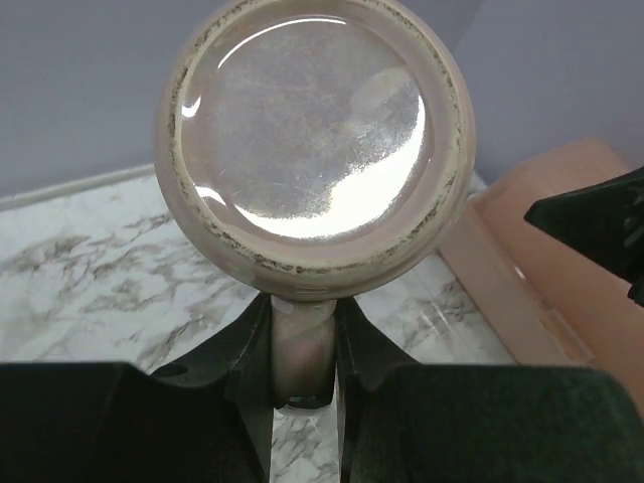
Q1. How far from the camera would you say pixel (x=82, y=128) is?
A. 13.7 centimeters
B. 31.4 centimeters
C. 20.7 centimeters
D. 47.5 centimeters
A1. D. 47.5 centimeters

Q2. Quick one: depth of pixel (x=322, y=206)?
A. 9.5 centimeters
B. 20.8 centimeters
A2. A. 9.5 centimeters

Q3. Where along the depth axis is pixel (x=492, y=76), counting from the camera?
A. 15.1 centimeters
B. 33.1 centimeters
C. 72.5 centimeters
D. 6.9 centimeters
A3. C. 72.5 centimeters

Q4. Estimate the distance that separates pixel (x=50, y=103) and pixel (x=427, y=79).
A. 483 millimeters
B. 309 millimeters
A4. A. 483 millimeters

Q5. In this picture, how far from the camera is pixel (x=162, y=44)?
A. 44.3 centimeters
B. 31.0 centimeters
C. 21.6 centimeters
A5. A. 44.3 centimeters

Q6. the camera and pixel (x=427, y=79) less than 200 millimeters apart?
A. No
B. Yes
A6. B. Yes

